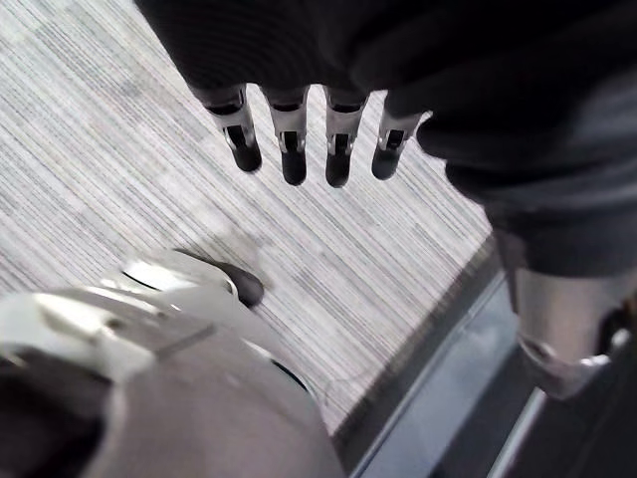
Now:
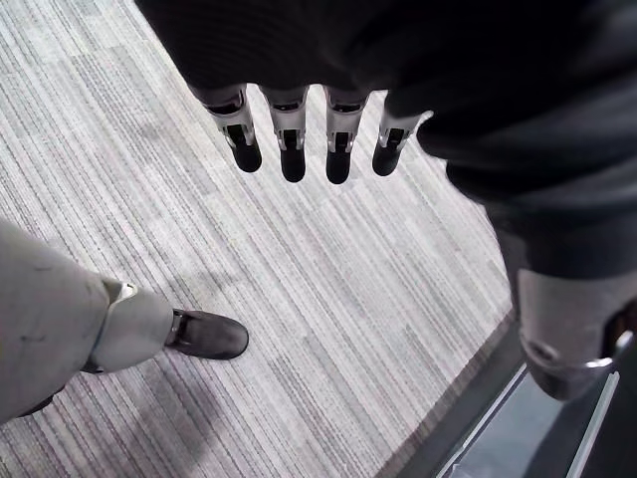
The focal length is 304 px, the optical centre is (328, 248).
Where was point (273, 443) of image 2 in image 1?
[313, 338]
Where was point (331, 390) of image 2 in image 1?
[354, 291]
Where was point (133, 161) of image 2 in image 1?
[126, 123]
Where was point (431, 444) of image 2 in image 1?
[446, 318]
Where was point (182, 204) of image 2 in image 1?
[182, 155]
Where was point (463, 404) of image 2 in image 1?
[473, 283]
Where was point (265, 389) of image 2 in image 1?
[297, 300]
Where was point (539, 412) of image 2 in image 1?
hidden
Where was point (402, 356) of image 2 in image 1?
[414, 252]
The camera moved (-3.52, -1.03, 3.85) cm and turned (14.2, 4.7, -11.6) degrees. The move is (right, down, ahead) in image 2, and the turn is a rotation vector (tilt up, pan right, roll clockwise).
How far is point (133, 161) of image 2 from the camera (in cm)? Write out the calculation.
In image 1: (126, 123)
Lens distortion: small
Without the rotation = (126, 123) rotated by (-14.2, -4.7, 11.6) degrees = (129, 161)
Shift in x = 129 - 133 = -4 px, too small to triangulate
Estimated depth ≈ 52.0 cm
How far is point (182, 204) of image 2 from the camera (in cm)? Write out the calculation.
In image 1: (182, 155)
Lens distortion: small
Without the rotation = (182, 155) rotated by (-14.2, -4.7, 11.6) degrees = (174, 201)
Shift in x = 174 - 182 = -8 px, too small to triangulate
Estimated depth ≈ 52.4 cm
